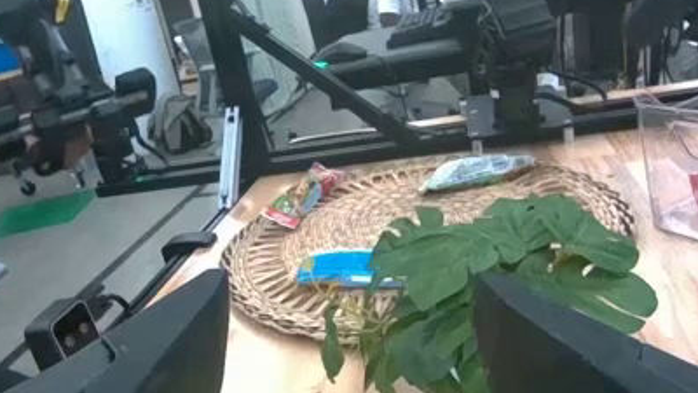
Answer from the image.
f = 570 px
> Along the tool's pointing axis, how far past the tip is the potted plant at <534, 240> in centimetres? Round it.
12 cm
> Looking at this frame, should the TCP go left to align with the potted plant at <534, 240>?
no
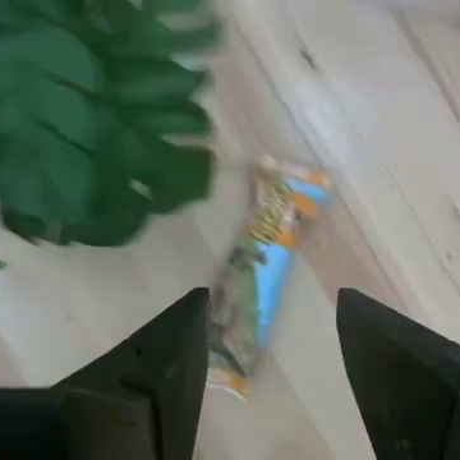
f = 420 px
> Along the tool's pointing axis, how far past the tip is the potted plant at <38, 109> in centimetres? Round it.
2 cm
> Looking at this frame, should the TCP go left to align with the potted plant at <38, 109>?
yes
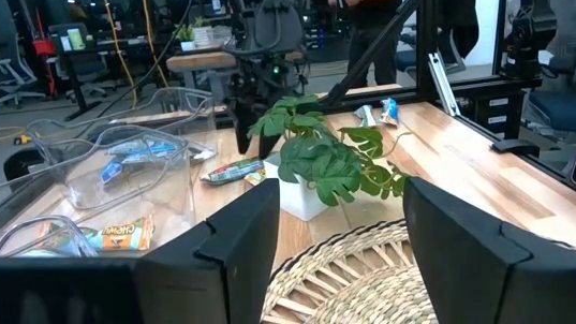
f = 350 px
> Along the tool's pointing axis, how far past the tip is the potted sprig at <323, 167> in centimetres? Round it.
20 cm
